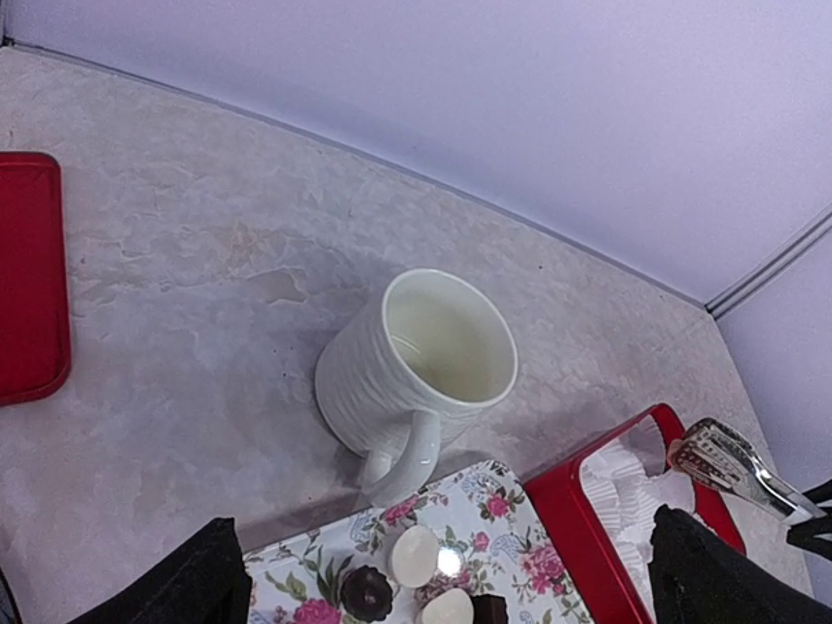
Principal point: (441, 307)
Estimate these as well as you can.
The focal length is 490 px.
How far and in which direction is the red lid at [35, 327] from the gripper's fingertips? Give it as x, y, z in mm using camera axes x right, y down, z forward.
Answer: -225, -40, 108
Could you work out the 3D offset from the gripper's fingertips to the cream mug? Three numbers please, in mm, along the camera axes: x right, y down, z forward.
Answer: -21, -7, 144
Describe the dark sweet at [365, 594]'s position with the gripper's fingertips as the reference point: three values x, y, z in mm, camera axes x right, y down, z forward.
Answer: -40, 93, 119
